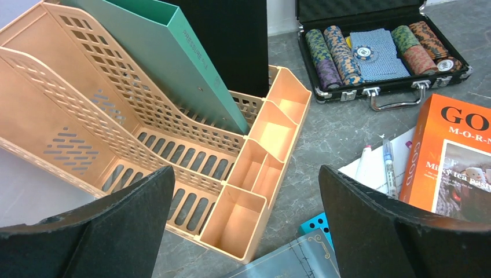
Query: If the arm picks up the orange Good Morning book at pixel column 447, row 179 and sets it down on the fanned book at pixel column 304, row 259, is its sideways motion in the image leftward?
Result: yes
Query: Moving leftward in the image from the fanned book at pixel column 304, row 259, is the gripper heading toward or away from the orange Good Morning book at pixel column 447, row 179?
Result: away from
